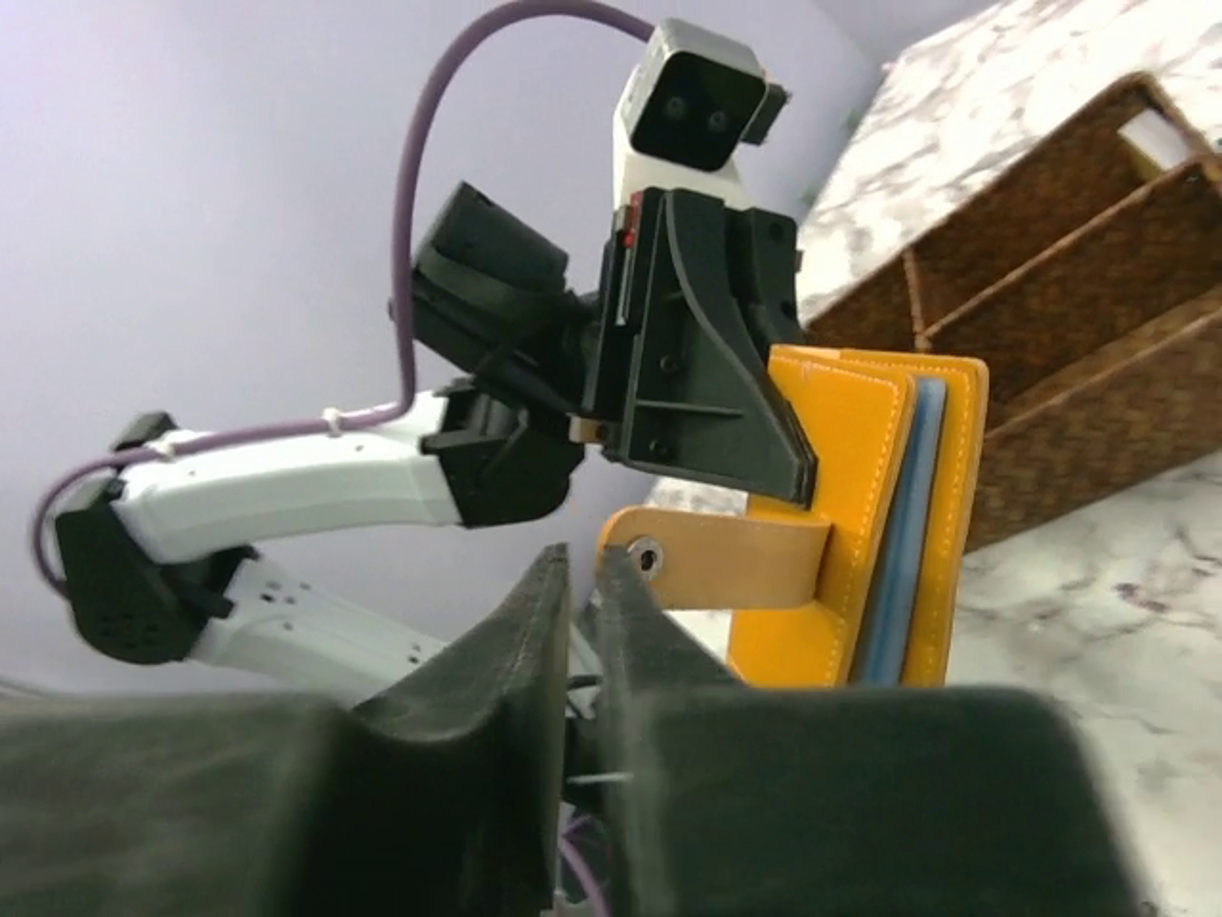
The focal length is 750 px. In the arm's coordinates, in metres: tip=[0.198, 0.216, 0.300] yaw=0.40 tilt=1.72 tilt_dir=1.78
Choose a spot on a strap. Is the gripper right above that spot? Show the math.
Strap: at (736, 558)
Going straight down, the gripper lands: right of the image
Gap right in the image ≈ 0.007 m (measured in the arm's xy plane; from this camera angle, the point appears left of the landing spot)
Gap up in the image ≈ 0.017 m
Image right, in the arm's axes = (cos(yaw), sin(yaw)) = (cos(0.40), sin(0.40)) = (0.921, 0.389)
Image up, in the arm's axes = (-sin(yaw), cos(yaw)) = (-0.389, 0.921)
Move = gap right × image right + gap up × image up = 0.007 × (0.921, 0.389) + 0.017 × (-0.389, 0.921) = (0.000, 0.018) m
New position = tip + move = (0.198, 0.216) + (0.000, 0.018) = (0.198, 0.234) m
Length of the move = √(0.000² + 0.018²) = 0.018 m
Lined up (within 0.02 m)? 0.018 < 0.02, so yes
